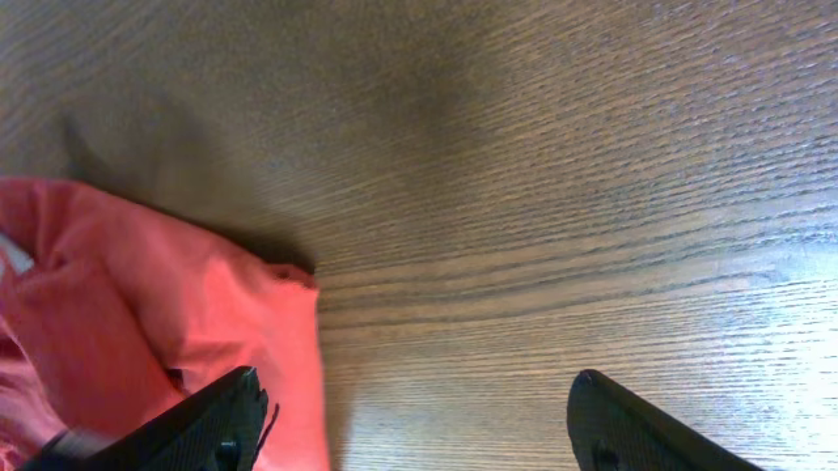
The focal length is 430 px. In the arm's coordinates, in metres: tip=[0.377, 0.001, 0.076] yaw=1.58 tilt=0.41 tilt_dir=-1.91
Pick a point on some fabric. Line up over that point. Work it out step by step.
Fabric: pixel (144, 308)
Going straight down, the gripper lands at: (496, 265)
Error right in the image: about -0.172 m
Error up in the image: about -0.038 m
Image right, in the arm's axes = (cos(yaw), sin(yaw)) = (cos(1.58), sin(1.58)) = (-0.009, 1.000)
Image up, in the arm's axes = (-sin(yaw), cos(yaw)) = (-1.000, -0.009)
Move = error right * image right + error up * image up = -0.172 * (-0.009, 1.000) + (-0.038) * (-1.000, -0.009) = (0.040, -0.172) m
New position = tip + move = (0.377, 0.001) + (0.040, -0.172) = (0.417, -0.171) m
Length of the move = sqrt(0.040^2 + (-0.172)^2) = 0.177 m
Lined up already (within 0.02 m)? 0.177 >= 0.02, so no
